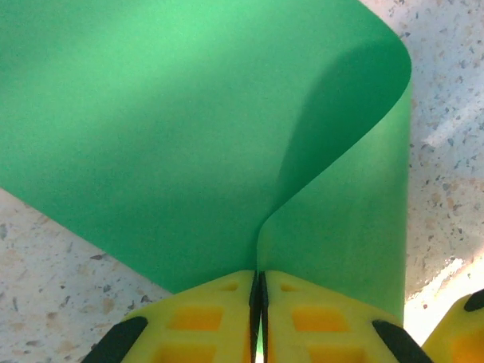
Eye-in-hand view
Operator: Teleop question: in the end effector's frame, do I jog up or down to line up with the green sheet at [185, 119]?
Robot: up
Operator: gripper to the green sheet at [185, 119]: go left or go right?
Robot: left
